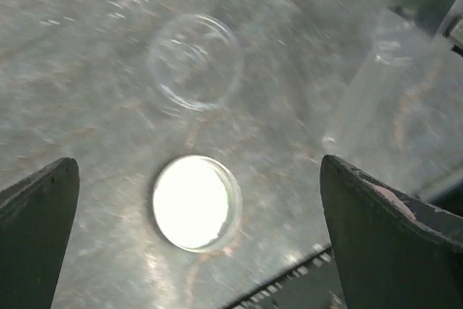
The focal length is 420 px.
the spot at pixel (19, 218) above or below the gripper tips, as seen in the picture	below
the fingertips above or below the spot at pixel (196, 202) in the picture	above
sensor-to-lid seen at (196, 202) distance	0.390 meters
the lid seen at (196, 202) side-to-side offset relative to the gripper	0.003 meters to the left
